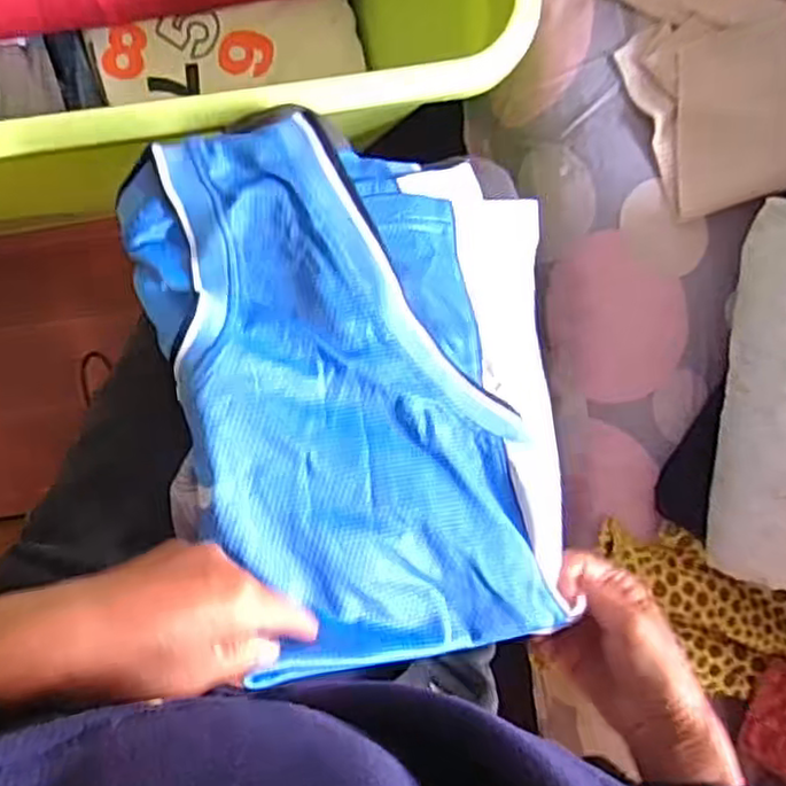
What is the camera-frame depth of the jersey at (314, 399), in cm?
43.8
